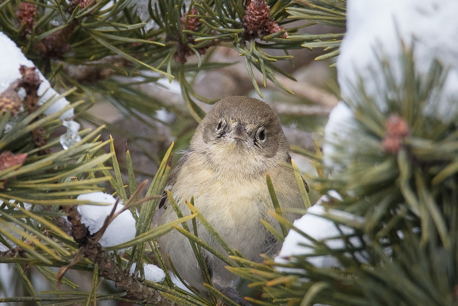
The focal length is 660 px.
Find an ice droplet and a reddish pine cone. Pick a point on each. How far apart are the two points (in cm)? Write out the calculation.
Ice droplet: at (70, 134), depth ≈ 24.4 cm
Reddish pine cone: at (394, 133), depth ≈ 19.9 cm
Offset in the image plane ≈ 10.8 cm
Depth offset = 24.4 − 19.9 = 4.5 cm
Straight-line distance = √(offset in the image plane² + depth offset²) = √(10.8² + 4.5²) = 11.7 cm
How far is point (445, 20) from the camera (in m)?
0.218
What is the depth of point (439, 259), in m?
0.203
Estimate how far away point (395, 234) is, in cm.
21.9
